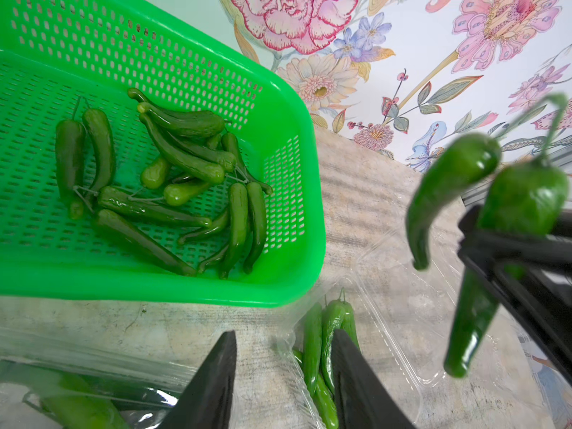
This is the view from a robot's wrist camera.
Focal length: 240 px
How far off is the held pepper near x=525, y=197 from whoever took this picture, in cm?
Depth: 8.3 cm.
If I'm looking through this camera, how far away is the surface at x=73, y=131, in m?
I'd estimate 0.219 m.
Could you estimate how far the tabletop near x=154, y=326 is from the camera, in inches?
8.8 in.
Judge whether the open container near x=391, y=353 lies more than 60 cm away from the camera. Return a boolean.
false
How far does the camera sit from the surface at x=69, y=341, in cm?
About 19.2 cm from the camera.
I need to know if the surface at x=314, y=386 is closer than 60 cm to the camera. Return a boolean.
true
